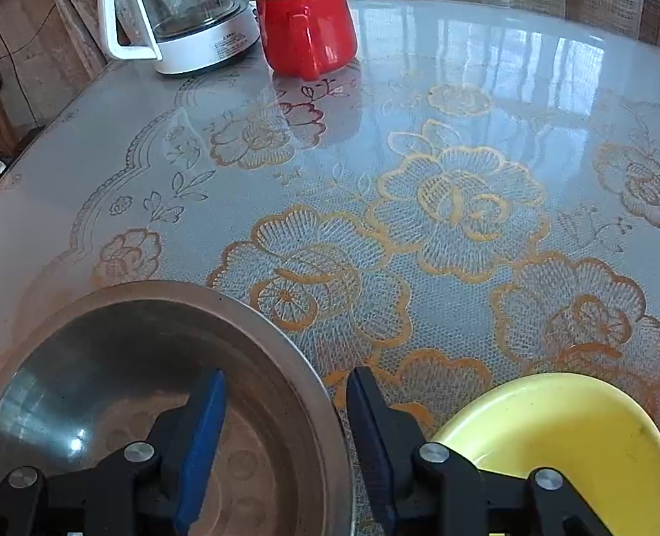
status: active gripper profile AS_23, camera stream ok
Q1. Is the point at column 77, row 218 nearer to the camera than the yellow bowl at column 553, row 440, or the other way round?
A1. The yellow bowl at column 553, row 440.

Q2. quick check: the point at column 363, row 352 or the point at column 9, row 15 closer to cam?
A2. The point at column 363, row 352.

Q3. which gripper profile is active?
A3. The active gripper profile is AS_23.

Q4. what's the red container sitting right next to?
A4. It's next to a white appliance with a handle and a clear glass part.

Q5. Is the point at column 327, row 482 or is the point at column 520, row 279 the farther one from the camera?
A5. The point at column 520, row 279.

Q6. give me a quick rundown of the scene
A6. A gripper's two fingers reach in from the bottom of the view over a table with a shiny, flower-patterned covering. A metal bowl is at lower left and a yellow bowl at lower right. At the far edge there's a red container beside a white appliance with a glass part.

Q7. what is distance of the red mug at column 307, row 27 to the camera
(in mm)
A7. 292 mm.

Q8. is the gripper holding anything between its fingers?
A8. No, there's nothing between the fingers.

